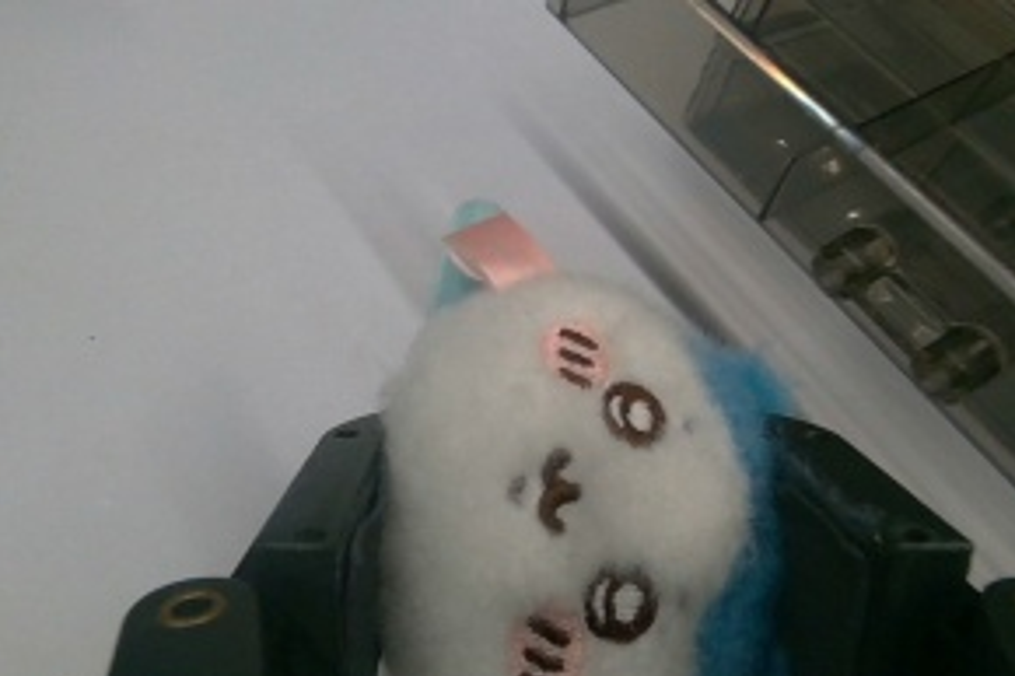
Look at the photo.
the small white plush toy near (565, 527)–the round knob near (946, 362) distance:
9 centimetres
